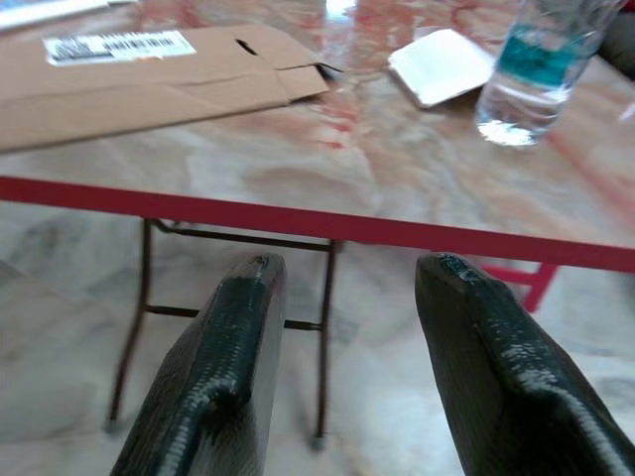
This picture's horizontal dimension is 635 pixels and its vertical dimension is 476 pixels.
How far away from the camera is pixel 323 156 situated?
0.249 meters

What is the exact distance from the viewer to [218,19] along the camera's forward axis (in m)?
0.387

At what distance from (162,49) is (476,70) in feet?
0.785

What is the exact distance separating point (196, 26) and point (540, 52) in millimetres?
288

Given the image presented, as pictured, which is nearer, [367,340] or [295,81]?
[295,81]

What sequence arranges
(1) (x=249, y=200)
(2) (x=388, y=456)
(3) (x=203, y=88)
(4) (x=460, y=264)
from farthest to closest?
1. (2) (x=388, y=456)
2. (3) (x=203, y=88)
3. (1) (x=249, y=200)
4. (4) (x=460, y=264)

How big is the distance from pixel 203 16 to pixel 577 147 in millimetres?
349

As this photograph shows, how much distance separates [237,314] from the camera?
66mm

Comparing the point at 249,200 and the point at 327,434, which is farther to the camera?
the point at 327,434

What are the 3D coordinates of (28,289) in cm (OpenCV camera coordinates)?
(-67.2, 12.2, 92.2)

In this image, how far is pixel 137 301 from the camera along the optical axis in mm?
925

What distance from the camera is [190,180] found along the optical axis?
0.220m

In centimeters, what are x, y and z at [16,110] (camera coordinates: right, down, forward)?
(-17.7, -7.3, 23.4)

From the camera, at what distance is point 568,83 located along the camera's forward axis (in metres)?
0.242

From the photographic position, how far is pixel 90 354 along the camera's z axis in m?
0.842

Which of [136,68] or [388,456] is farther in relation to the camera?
[388,456]

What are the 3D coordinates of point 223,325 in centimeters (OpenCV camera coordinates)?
(-1.5, 1.4, 6.4)

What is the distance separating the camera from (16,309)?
886 mm

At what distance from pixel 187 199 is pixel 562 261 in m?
0.210

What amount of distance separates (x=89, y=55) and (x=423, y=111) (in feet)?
0.814

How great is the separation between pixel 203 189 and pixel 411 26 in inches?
13.57

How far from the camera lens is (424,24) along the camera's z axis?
45.1cm

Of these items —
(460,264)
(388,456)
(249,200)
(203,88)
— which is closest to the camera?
(460,264)
